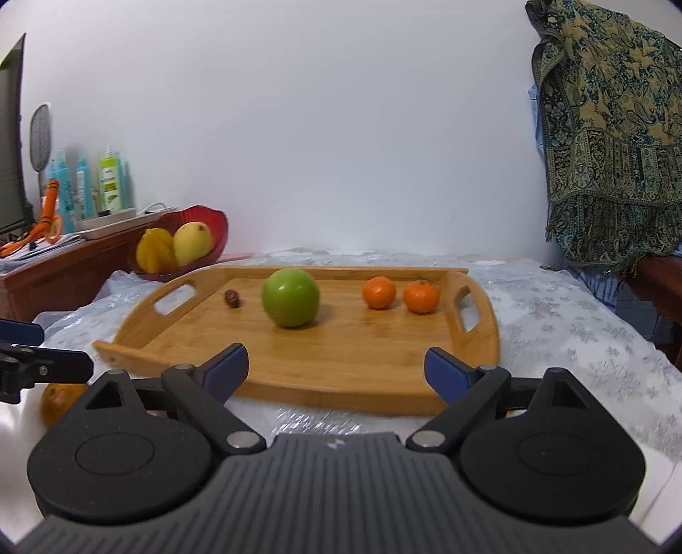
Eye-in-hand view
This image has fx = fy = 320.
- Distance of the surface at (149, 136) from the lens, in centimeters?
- About 73.5 cm from the camera.
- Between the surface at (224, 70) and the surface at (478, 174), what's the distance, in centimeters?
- The distance is about 66.3 cm.
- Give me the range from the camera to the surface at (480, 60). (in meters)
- Looks like 0.540 m.
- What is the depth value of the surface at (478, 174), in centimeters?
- I'd estimate 62.7 cm.
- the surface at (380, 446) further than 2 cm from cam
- Yep
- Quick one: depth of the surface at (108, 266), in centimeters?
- Looks like 52.3 cm.
